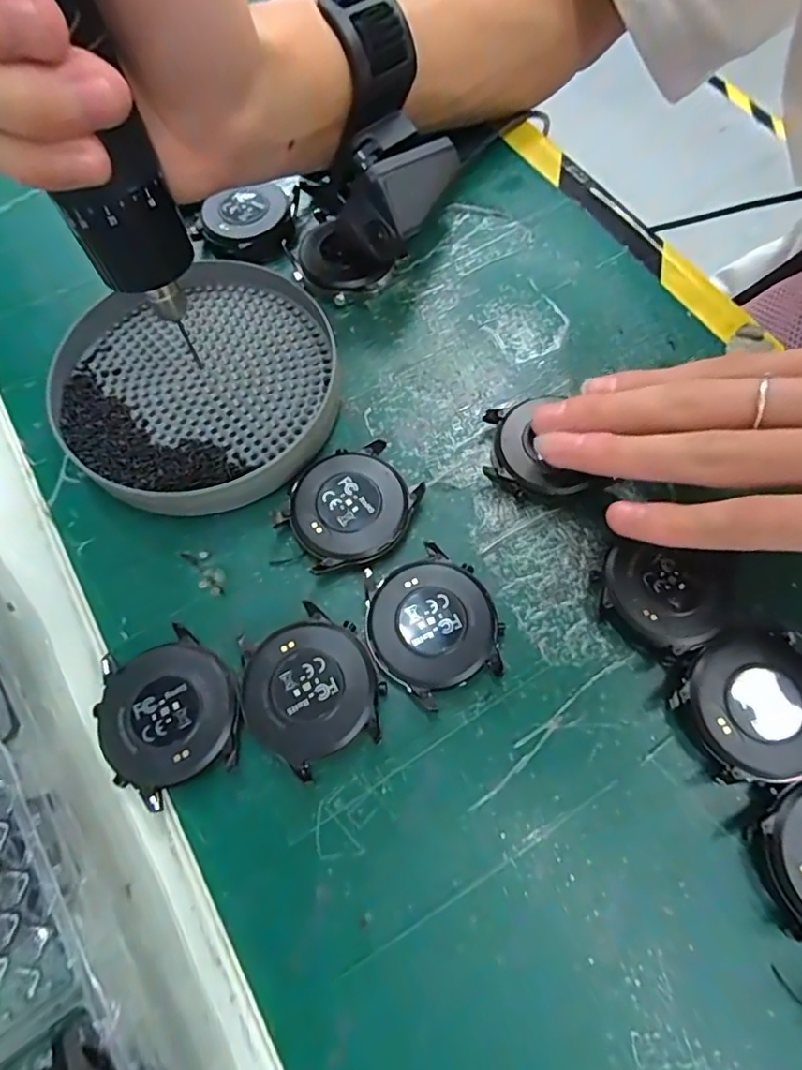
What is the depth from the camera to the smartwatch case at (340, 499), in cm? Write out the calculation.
Opposite edges: (314, 573), (423, 482)
Physical size across the line of sight ≈ 5.4 cm
Size in pixels = √((423 - 314)² + (573 - 482)²) = 142 px
Focal length ≈ 550 px
Distance from the camera = focal length · physical size / size in pixels = 550 · 5.4 / 142 = 20.9 cm
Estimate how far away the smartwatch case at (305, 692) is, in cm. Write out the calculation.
Opposite edges: (286, 626), (377, 743)
Physical size across the line of sight ≈ 5.0 cm
Size in pixels = √((377 - 286)² + (743 - 626)²) = 148 px
Distance from the camera = focal length · physical size / size in pixels = 550 · 5.0 / 148 = 18.6 cm
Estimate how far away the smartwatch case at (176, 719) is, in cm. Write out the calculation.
Opposite edges: (109, 657), (175, 787)
Physical size across the line of sight ≈ 4.9 cm
Size in pixels = √((175 - 109)² + (787 - 657)²) = 146 px
Distance from the camera = focal length · physical size / size in pixels = 550 · 4.9 / 146 = 18.5 cm
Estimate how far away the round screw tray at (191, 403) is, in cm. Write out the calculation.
Opposite edges: (46, 388), (339, 388)
Physical size across the line of sight ≈ 12.3 cm
Size in pixels = 339 - 46 = 293 px
Distance from the camera = focal length · physical size / size in pixels = 550 · 12.3 / 293 = 23.1 cm
